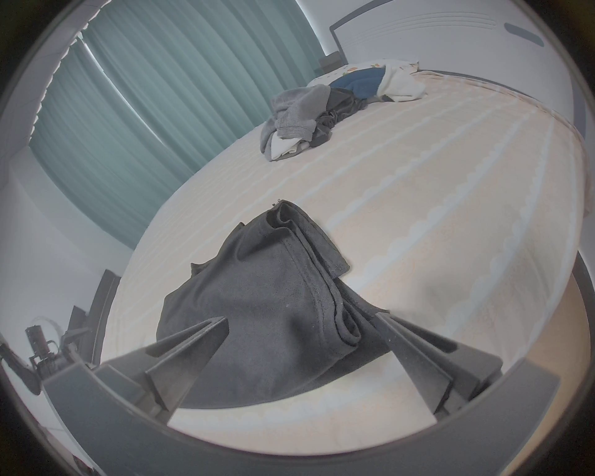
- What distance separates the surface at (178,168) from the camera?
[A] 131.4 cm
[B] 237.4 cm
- [A]
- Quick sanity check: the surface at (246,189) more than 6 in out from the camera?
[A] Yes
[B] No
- [A]
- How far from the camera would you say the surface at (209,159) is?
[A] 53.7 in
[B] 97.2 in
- [A]
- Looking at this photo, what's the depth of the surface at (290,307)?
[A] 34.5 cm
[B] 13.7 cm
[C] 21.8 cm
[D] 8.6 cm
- [B]
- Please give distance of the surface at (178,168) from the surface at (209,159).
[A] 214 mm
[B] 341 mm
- [B]
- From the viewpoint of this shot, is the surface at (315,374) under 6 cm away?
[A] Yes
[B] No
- [B]
